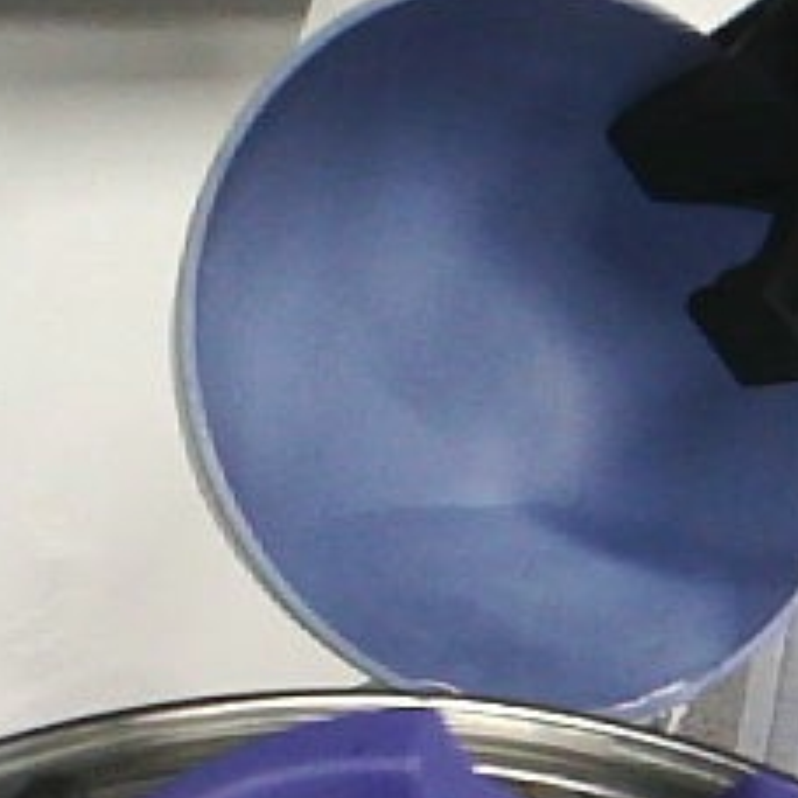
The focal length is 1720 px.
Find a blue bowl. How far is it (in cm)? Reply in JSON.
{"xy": [474, 439], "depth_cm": 37.6}
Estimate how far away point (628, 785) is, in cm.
22.9
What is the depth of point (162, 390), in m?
0.57
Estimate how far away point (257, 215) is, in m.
0.34
